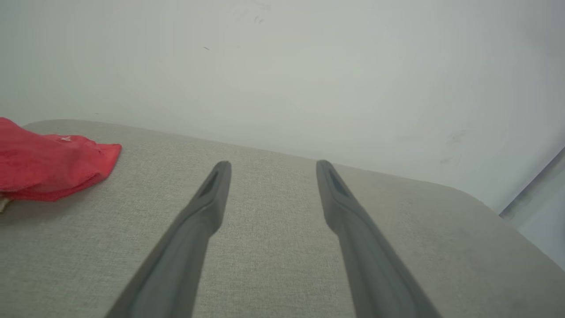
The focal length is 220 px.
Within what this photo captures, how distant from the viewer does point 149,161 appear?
34.0cm

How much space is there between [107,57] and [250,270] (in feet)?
1.927

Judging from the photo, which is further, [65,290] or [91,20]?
[91,20]

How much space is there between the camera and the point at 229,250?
24.0 centimetres

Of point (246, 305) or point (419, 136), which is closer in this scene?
point (246, 305)

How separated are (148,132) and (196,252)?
442mm

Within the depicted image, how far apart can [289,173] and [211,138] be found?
0.313 metres

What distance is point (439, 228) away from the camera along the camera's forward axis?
387 mm

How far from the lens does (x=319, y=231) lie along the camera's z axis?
0.984ft

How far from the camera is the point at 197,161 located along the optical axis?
37.2 cm

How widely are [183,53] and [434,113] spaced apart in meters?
0.742

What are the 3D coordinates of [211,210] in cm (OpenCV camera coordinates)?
(-2.5, 2.1, 7.9)

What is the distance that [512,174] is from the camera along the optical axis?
33.07 inches

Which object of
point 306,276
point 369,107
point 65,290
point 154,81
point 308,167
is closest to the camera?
point 65,290

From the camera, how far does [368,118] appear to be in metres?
0.650

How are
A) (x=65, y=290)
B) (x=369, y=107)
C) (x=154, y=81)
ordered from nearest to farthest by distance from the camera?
(x=65, y=290) < (x=154, y=81) < (x=369, y=107)

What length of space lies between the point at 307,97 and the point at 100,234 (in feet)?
1.708

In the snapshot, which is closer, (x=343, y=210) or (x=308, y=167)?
(x=343, y=210)

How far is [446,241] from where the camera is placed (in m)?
0.358

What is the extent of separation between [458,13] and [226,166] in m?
0.755

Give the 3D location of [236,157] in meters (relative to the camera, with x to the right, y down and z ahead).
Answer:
(-0.084, 0.011, 0.420)

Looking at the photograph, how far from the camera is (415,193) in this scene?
489mm

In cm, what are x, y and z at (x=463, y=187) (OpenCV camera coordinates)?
(74.0, 14.3, 84.1)
